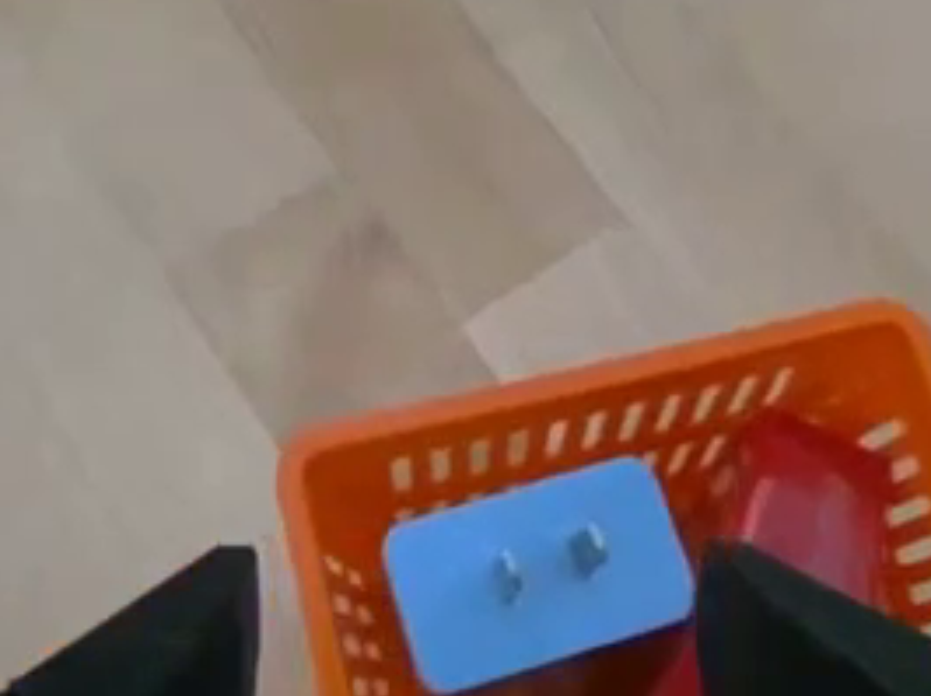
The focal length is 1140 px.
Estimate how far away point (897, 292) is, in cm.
25.2
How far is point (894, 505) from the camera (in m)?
0.20
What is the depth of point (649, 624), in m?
0.17
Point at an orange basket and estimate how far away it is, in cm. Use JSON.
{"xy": [845, 368], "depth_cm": 19.7}
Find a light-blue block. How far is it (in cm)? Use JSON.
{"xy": [484, 634], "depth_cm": 17.7}
